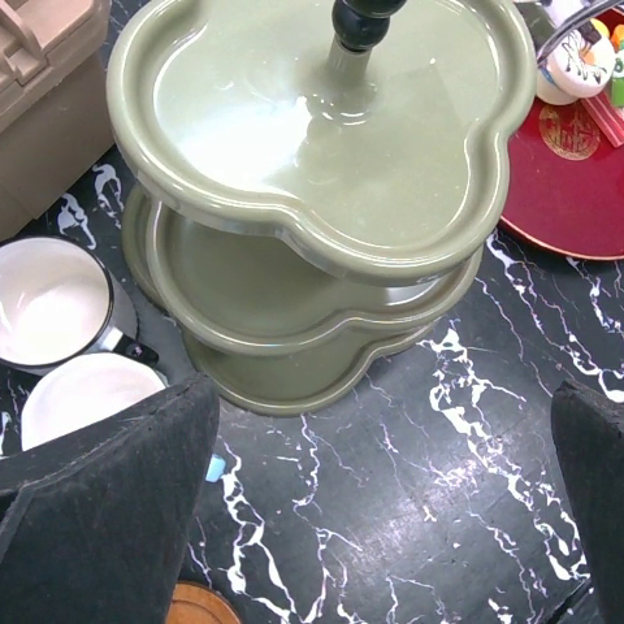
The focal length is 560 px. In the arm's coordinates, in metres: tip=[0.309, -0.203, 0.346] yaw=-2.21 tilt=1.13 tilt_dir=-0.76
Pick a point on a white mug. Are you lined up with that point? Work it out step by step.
White mug: pixel (100, 382)
Where the gripper would land if it went straight down: (287, 432)
Error right in the picture ≈ -0.120 m
Error up in the picture ≈ 0.023 m
Picture right, in the arm's axes = (cos(yaw), sin(yaw)) = (cos(-2.21), sin(-2.21)) = (-0.597, -0.803)
Picture up, in the arm's axes = (-sin(yaw), cos(yaw)) = (0.803, -0.597)
Move = error right × picture right + error up × picture up = -0.120 × (-0.597, -0.803) + 0.023 × (0.803, -0.597) = (0.090, 0.083) m
Target = tip + move = (0.309, -0.203) + (0.090, 0.083) = (0.399, -0.120) m
Distance to move = √(0.090² + 0.083²) = 0.122 m
Lined up (within 0.02 m)? 0.122 ≥ 0.02, so no
